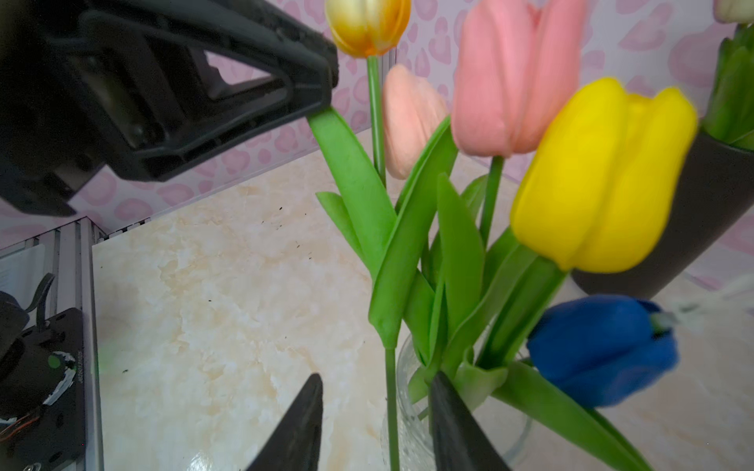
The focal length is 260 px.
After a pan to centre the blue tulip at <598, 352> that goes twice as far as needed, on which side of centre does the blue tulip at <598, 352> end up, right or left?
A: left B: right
A: left

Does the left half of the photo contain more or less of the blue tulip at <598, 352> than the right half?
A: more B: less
B: less

